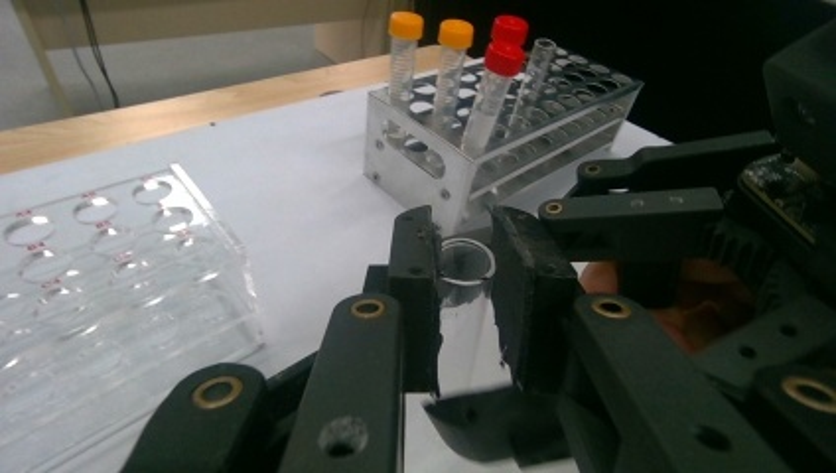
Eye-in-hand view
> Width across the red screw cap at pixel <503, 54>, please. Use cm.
2.0 cm wide.
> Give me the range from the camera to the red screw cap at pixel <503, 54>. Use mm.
228 mm, roughly.
